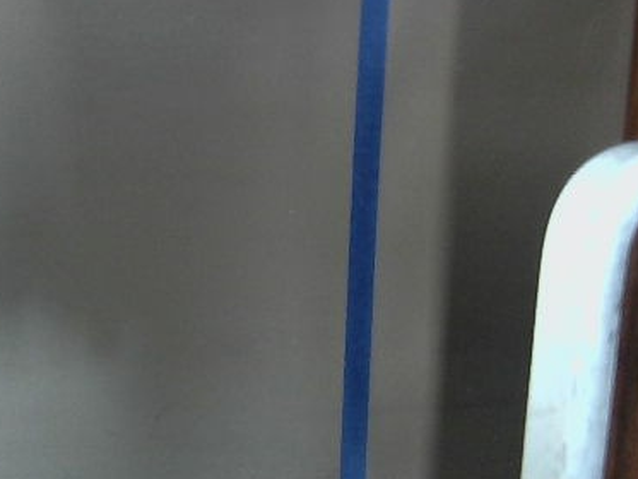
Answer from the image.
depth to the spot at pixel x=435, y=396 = 293 millimeters
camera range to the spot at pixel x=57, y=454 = 252 millimeters
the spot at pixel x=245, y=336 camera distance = 268 millimeters
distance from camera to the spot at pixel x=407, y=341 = 287 millimeters
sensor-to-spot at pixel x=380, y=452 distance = 289 millimeters
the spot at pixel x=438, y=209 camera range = 286 millimeters
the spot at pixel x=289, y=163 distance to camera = 267 millimeters
